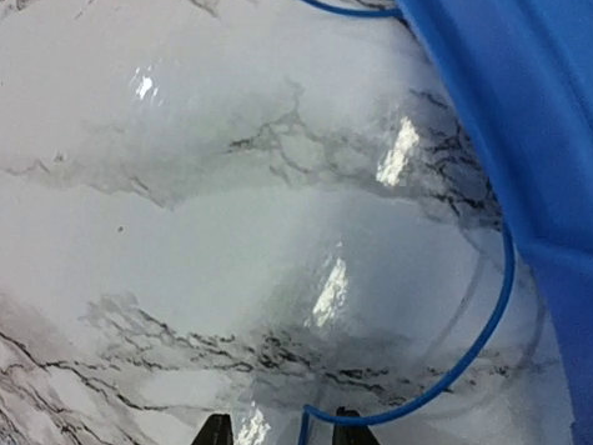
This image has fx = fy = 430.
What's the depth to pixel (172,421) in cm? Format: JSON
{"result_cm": 11.6}
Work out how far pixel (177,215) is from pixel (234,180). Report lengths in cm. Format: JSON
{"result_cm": 1.9}
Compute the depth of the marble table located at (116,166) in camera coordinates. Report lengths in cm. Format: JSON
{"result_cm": 11.9}
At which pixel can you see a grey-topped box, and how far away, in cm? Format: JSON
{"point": null, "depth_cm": null}
